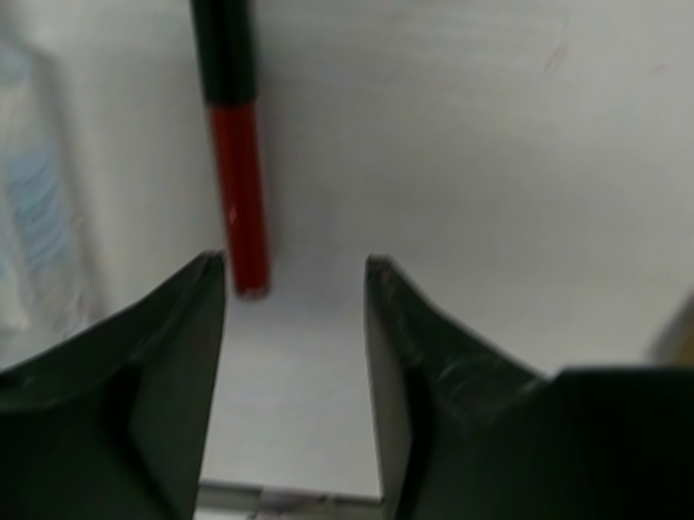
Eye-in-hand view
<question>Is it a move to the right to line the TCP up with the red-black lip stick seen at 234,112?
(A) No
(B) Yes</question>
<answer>A</answer>
